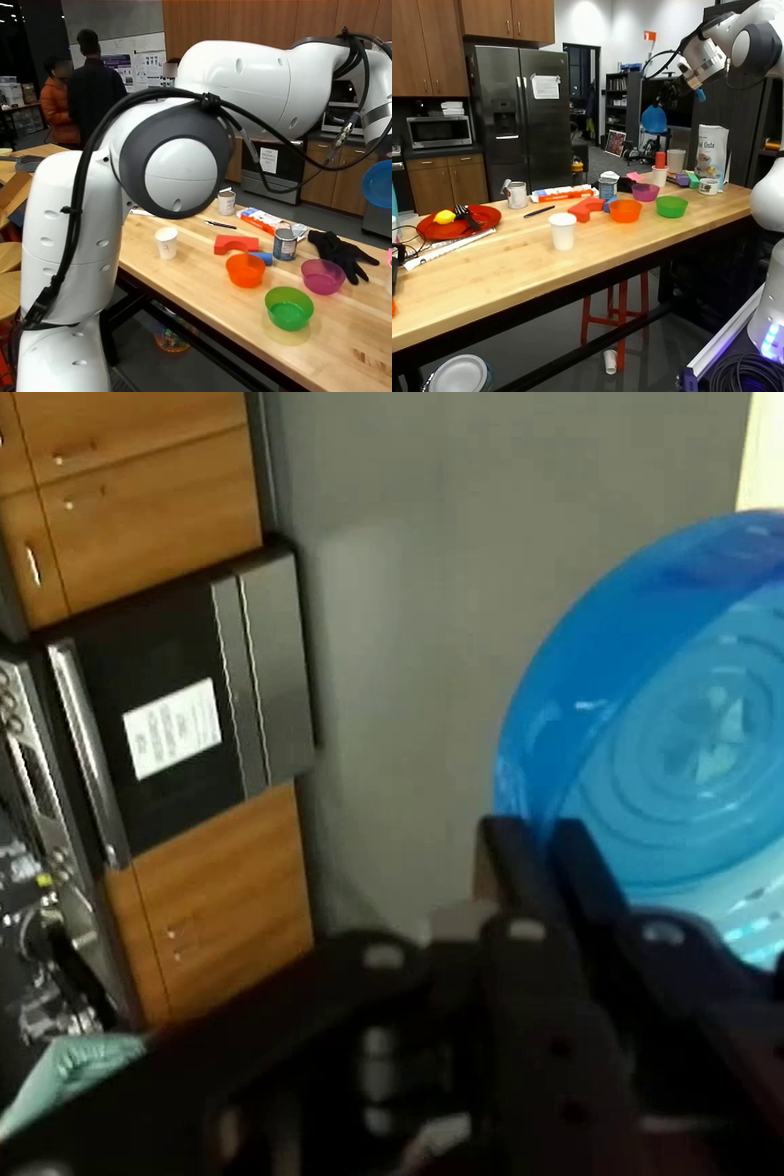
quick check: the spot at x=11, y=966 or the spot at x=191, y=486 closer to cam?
the spot at x=191, y=486

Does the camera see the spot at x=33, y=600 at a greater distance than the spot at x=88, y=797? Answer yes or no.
no

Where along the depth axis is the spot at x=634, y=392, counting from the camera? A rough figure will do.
187 centimeters

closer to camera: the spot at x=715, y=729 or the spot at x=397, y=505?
the spot at x=715, y=729

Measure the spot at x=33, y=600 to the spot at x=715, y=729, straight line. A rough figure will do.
260 centimeters

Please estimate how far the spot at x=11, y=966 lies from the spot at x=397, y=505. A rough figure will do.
262 centimeters

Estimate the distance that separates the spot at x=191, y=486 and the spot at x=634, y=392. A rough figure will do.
133 centimeters

